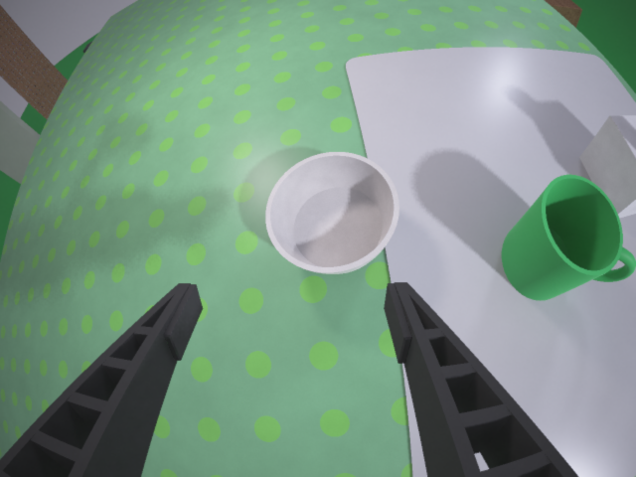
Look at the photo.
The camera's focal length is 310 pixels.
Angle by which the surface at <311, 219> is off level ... 0 degrees
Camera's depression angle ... 66 degrees
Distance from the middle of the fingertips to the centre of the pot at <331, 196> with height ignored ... 86 millimeters
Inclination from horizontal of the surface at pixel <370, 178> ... 76 degrees
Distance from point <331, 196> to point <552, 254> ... 183 millimeters
